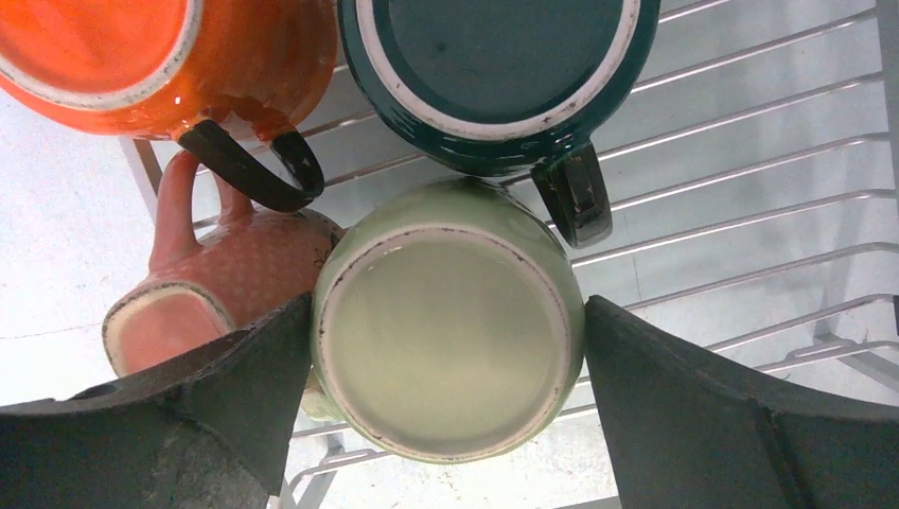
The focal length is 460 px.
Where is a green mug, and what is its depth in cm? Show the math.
Pixel: (447, 304)
Opposite edges: (391, 201), (503, 453)
Size in the image = sqrt((503 - 391)**2 + (453 - 201)**2) = 276 px
Real size ~ 8.0 cm
Depth = focal length * real size / size in the image = 460 * 8.0 / 276 = 13.3 cm
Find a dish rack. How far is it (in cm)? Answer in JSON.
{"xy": [747, 253], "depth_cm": 24.6}
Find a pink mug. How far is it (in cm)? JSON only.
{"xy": [223, 276], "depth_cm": 13.7}
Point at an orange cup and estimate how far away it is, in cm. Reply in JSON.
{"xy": [200, 73], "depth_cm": 12.5}
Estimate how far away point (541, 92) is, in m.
0.115
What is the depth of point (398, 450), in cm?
13.5
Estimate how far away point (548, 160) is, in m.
0.124
